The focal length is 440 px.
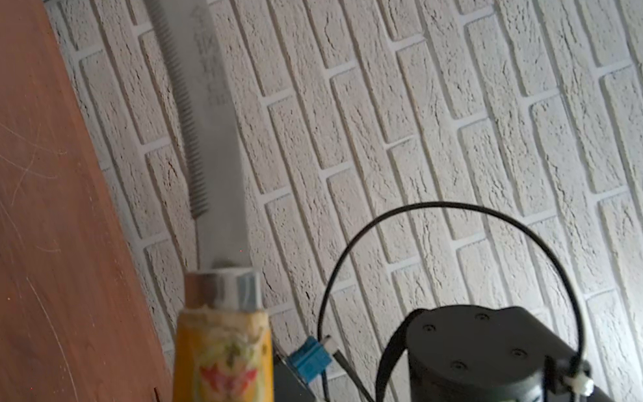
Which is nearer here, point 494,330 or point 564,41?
point 494,330

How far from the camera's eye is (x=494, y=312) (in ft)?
0.803

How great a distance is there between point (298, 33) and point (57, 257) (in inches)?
16.05

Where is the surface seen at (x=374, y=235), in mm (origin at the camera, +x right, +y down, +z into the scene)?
(65, 45, 637)

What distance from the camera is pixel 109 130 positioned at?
565 millimetres

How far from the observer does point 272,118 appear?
1.969 ft

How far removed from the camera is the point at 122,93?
0.563 m

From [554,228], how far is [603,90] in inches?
7.02

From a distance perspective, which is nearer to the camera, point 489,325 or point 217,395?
point 217,395

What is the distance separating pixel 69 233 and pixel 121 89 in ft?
0.832

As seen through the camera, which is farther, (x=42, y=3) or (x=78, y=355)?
(x=42, y=3)

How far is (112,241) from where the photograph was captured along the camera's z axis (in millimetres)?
490

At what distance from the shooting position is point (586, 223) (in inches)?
26.76

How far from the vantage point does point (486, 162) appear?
0.651 m

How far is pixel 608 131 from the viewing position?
2.200 ft

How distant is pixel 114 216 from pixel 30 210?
0.680 feet

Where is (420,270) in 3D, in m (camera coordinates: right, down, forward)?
(0.127, 0.090, 0.653)
